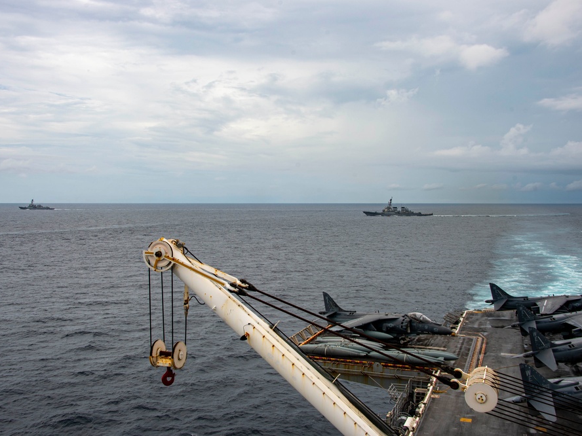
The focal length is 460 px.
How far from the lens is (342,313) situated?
173 feet

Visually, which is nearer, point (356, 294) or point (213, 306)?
point (213, 306)

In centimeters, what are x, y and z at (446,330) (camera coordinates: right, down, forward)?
(1598, 1171, 4760)

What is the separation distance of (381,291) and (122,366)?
155ft

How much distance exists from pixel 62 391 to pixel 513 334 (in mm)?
45877

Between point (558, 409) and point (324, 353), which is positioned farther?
point (324, 353)

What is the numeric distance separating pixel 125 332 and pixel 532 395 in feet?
149

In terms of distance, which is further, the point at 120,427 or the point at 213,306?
the point at 120,427

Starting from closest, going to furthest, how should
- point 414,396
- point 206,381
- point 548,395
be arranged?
1. point 548,395
2. point 414,396
3. point 206,381

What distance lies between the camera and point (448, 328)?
160 feet

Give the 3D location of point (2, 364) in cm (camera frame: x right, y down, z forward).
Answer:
(-2951, 1510, 4590)

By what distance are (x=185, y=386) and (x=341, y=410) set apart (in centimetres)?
3094

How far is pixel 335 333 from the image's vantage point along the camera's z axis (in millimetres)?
18494

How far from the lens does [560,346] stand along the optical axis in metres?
40.1

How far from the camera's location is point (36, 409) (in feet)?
123

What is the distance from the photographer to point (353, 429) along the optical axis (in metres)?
16.4

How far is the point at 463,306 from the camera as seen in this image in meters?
71.7

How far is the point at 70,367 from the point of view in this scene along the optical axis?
46.1 metres

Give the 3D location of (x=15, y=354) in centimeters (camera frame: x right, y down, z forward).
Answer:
(-2995, 1488, 4873)

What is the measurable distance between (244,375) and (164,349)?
2985cm

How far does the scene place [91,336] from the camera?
55.3m

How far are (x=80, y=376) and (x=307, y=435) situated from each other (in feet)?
76.9

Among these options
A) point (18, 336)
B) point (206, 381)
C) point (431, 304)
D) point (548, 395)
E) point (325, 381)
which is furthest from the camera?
point (431, 304)
